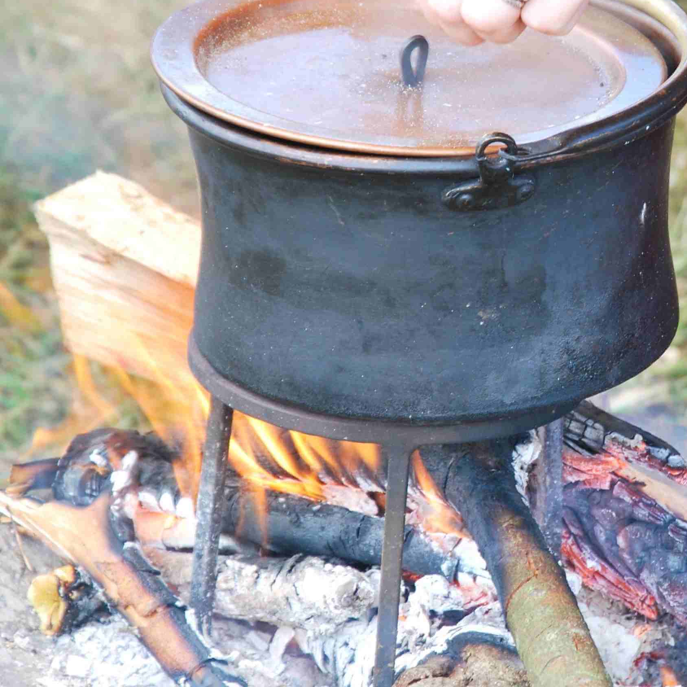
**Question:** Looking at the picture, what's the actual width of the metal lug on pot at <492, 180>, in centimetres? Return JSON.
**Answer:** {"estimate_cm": 3.3}

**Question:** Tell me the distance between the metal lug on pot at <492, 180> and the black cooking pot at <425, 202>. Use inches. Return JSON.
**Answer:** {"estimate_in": 1.2}

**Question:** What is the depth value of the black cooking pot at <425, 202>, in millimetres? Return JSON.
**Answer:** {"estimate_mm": 660}

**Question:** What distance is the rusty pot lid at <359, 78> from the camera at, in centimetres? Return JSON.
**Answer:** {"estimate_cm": 73.9}

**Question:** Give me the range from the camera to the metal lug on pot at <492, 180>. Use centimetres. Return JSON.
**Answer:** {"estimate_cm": 64.4}

